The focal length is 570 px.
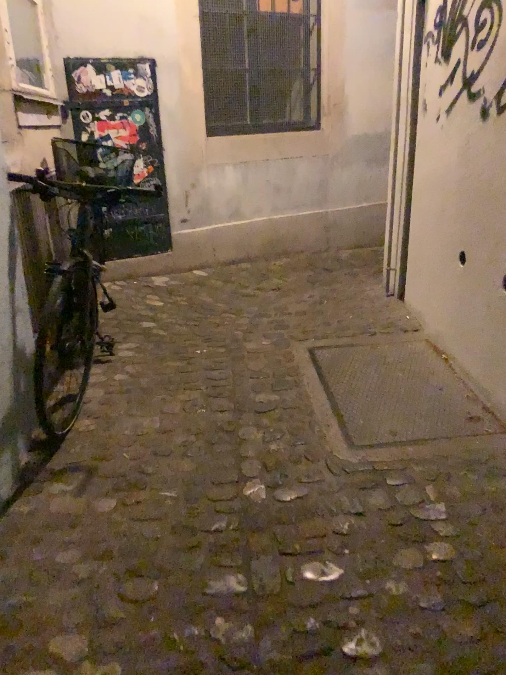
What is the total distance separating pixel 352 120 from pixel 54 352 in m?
3.44

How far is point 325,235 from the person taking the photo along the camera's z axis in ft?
15.5

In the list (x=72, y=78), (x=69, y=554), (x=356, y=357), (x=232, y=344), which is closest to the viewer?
(x=69, y=554)

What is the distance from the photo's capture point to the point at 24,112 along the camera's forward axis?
2.73 metres

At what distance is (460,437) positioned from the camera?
219cm

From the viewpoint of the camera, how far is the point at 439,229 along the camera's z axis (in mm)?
2823

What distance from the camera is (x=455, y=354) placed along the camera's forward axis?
273cm

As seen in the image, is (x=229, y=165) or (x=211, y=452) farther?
(x=229, y=165)

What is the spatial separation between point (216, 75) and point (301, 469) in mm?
3052

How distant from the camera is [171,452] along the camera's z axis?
2.19 m

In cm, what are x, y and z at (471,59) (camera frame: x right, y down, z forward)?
(90, -114, 232)

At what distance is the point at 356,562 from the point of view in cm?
169

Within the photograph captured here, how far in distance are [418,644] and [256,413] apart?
3.86ft

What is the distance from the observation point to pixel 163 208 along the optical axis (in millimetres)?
3959

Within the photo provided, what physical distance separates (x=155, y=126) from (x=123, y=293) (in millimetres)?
1127

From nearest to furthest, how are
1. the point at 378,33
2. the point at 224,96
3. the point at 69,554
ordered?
1. the point at 69,554
2. the point at 224,96
3. the point at 378,33

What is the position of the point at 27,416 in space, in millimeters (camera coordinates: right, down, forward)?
(-828, 288, 2084)

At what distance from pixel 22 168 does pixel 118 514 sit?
1.40 m

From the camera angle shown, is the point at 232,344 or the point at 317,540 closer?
the point at 317,540

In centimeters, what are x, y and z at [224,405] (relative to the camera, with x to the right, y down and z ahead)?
(-13, 30, 251)

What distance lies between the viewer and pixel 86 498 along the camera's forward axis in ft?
6.34

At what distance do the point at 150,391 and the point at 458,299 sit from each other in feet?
4.93
